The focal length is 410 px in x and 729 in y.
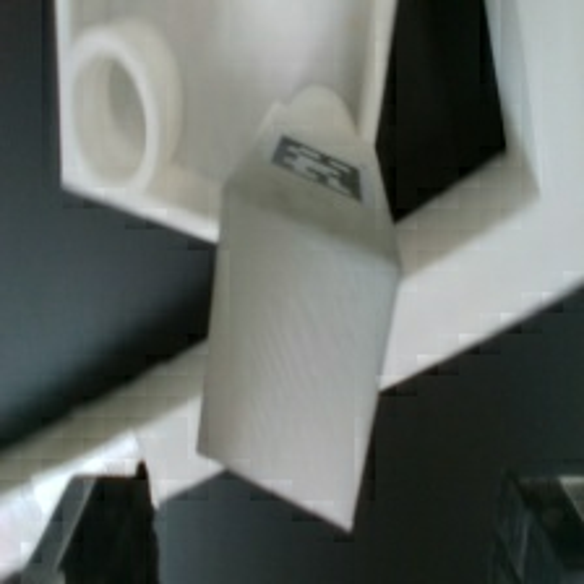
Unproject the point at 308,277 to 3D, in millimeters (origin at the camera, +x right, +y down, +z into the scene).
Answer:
(2, -1, 67)

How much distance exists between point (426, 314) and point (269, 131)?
0.066 meters

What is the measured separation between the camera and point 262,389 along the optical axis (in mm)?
72

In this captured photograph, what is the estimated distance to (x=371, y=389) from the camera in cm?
7.0

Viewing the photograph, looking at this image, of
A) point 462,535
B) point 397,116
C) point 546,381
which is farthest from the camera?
point 462,535

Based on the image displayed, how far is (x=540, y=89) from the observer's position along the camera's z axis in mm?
119

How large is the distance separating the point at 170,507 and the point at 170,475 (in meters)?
0.052

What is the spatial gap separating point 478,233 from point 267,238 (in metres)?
0.090

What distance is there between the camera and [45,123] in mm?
167

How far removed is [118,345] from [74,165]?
0.061m

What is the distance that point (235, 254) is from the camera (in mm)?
68

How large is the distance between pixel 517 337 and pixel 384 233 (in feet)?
0.406

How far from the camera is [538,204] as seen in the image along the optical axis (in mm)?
126

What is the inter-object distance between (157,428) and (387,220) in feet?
0.372

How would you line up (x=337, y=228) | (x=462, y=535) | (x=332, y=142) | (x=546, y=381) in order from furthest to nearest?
(x=462, y=535)
(x=546, y=381)
(x=332, y=142)
(x=337, y=228)

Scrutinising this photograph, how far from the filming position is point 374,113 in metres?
0.125

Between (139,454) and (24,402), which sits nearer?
(139,454)

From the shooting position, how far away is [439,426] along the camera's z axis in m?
0.184

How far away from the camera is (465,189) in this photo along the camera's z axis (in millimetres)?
152

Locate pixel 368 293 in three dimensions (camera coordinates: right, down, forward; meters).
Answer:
(0.012, 0.001, 0.066)

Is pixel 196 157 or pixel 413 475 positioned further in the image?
pixel 413 475

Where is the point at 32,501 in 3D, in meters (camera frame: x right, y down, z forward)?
(-0.112, 0.051, 0.175)

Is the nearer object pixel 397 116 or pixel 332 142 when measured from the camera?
pixel 332 142
